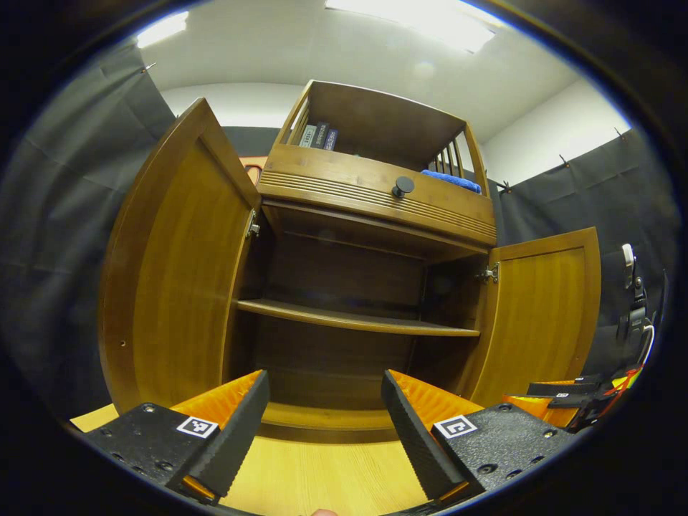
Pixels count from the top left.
the point at (221, 266) z-depth = 30.4 cm.
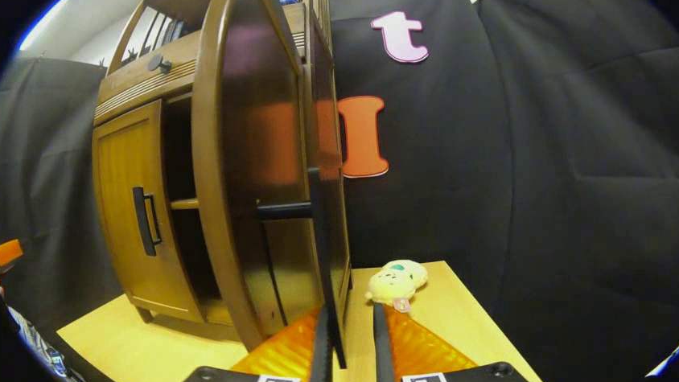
the point at (512, 236) z-depth = 82.8 cm.
